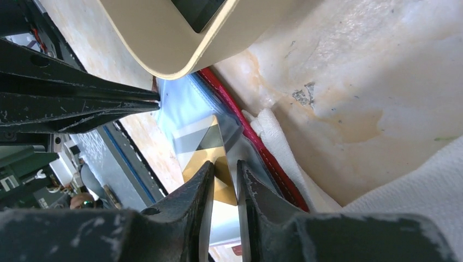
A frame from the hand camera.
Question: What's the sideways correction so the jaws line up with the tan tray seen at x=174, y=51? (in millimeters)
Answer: Roughly 24mm left.

